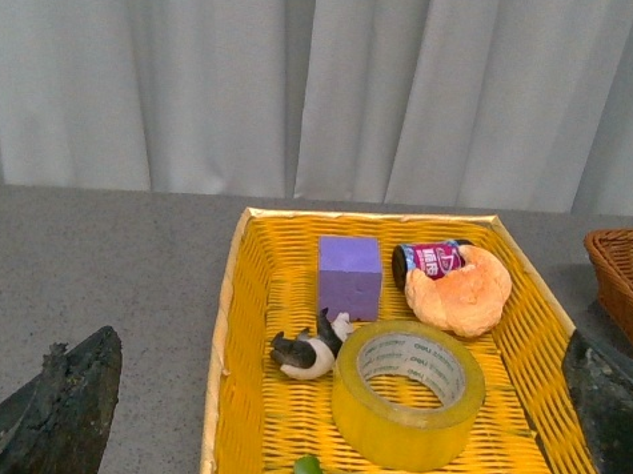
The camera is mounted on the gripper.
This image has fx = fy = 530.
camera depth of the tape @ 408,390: 45 cm
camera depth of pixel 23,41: 61 cm
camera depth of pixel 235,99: 65 cm
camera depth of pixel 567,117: 69 cm
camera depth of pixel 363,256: 50 cm
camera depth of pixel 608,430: 9 cm
